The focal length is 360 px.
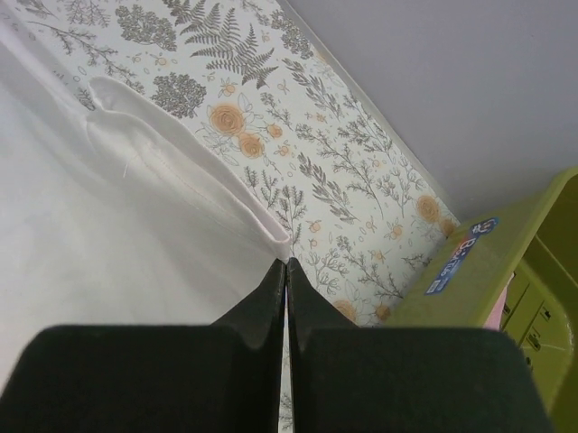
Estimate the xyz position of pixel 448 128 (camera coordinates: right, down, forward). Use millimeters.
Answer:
(209, -121, 463)

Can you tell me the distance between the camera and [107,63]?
0.377 metres

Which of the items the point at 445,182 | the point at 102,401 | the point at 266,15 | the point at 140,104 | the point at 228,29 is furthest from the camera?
the point at 445,182

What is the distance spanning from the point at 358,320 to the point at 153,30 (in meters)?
0.410

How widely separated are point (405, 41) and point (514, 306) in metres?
0.370

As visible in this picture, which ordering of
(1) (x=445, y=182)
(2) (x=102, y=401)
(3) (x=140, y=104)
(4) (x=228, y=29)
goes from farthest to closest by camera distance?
(1) (x=445, y=182) > (4) (x=228, y=29) > (3) (x=140, y=104) > (2) (x=102, y=401)

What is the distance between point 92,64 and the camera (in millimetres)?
370

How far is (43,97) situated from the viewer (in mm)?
344

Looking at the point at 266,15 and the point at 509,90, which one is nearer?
the point at 509,90

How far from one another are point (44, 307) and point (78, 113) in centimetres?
18.8

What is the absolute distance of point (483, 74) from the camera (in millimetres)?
396

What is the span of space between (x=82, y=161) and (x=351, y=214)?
298mm

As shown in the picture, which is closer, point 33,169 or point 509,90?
point 33,169

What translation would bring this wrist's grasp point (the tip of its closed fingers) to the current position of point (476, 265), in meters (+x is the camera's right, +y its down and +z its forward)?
(0.176, 0.023, 0.179)

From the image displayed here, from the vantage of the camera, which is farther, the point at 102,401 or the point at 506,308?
the point at 506,308

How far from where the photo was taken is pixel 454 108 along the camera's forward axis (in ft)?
1.451

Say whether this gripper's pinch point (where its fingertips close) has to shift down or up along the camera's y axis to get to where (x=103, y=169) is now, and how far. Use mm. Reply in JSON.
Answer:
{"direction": "up", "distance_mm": 70}

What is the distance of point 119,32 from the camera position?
39.1cm

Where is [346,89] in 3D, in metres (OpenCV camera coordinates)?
(0.079, -0.182, 0.491)

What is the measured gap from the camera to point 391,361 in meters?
0.032

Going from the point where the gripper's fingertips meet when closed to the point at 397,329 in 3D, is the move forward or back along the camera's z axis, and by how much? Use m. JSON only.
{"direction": "back", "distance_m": 0.115}

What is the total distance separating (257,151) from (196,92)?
97 mm

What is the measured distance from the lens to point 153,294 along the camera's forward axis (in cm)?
33.5

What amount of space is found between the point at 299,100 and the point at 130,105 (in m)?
0.202

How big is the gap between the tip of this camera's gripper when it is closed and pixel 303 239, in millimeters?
257

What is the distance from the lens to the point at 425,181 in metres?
0.499

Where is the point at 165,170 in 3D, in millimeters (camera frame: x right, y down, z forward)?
(-131, -53, 375)
